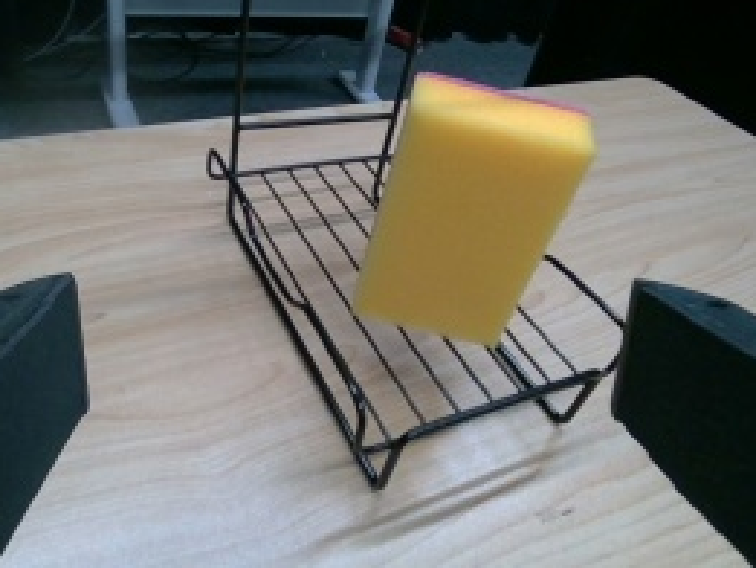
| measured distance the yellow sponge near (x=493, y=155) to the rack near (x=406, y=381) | 133 millimetres. |
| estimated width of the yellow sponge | 67 millimetres. |
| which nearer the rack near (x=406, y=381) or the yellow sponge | The yellow sponge. |
